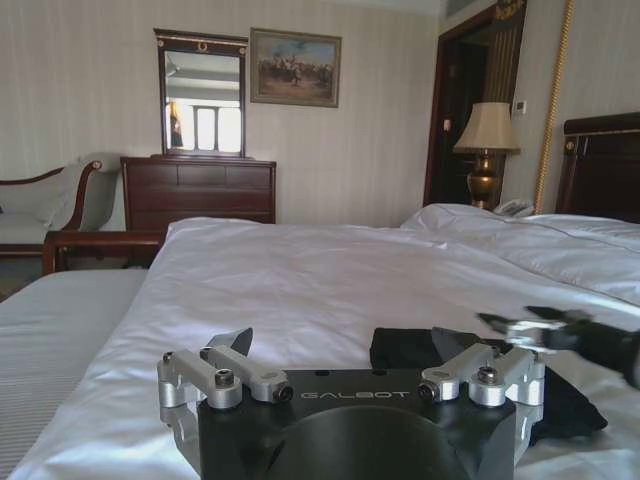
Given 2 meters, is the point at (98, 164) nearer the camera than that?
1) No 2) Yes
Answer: 1)
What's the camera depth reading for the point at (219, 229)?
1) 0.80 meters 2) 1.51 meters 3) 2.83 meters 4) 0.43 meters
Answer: 2)
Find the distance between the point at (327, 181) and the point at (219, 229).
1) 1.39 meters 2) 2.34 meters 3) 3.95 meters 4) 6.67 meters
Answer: 2)
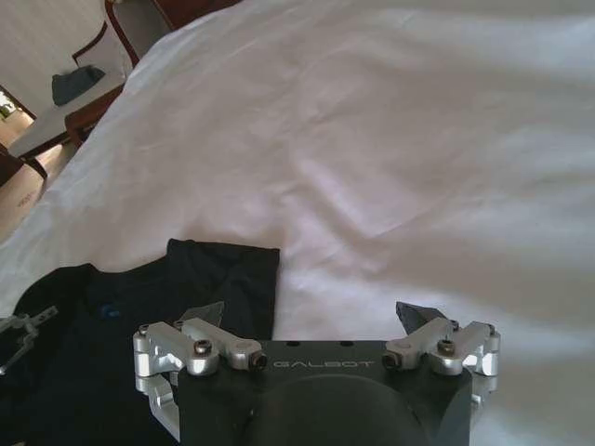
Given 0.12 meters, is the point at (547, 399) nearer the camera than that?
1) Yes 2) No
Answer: 2)
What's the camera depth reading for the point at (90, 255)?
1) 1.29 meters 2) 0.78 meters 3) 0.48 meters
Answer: 3)
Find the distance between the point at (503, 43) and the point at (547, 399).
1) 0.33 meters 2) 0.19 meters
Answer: 1)
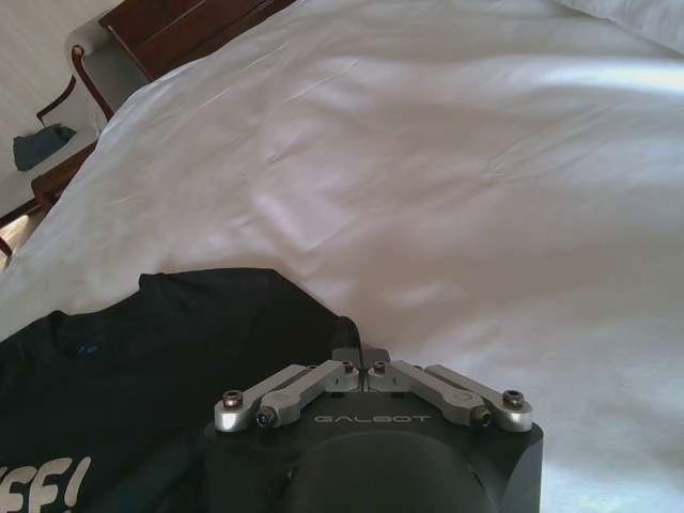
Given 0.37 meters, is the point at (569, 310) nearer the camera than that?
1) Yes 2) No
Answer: 1)
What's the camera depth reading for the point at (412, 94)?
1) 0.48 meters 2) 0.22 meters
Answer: 1)
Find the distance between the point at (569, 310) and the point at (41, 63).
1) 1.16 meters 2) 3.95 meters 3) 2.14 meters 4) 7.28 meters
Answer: 2)
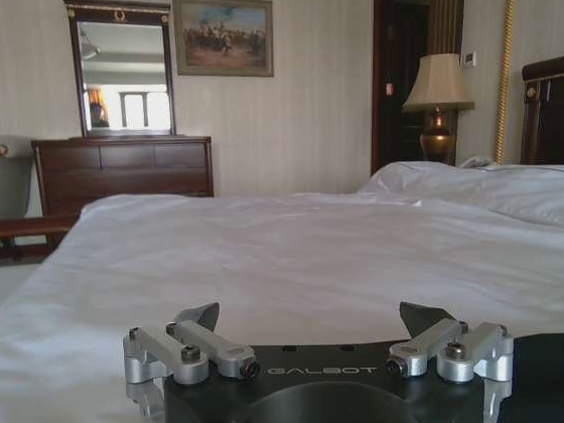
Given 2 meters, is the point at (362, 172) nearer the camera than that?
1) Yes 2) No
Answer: 2)
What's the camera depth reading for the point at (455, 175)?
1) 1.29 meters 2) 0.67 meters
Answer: 1)
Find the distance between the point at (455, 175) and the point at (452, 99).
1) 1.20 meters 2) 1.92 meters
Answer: 1)
